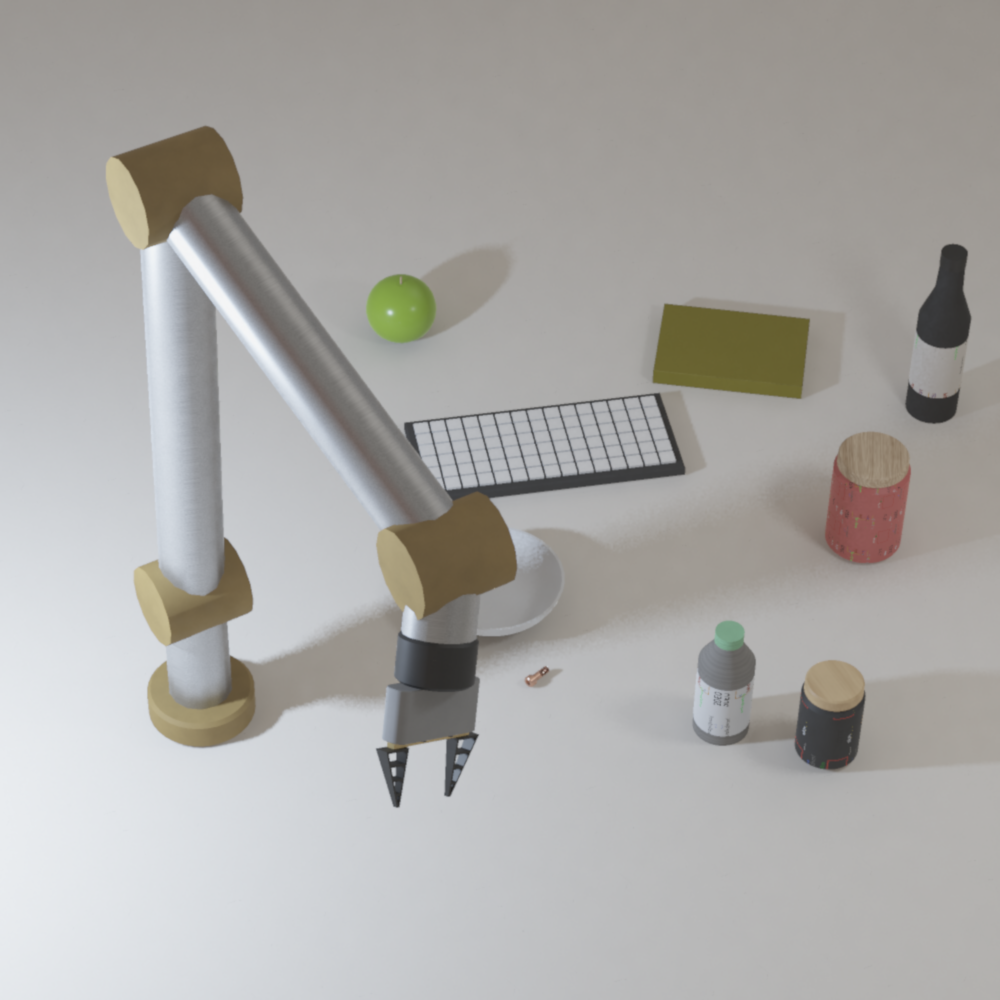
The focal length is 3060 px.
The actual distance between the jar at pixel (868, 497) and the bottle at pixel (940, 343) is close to twenty-six centimetres.
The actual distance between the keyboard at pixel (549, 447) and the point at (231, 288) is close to eighty-eight centimetres.
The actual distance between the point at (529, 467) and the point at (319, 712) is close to forty-two centimetres.
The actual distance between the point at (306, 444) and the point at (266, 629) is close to twenty-nine centimetres.
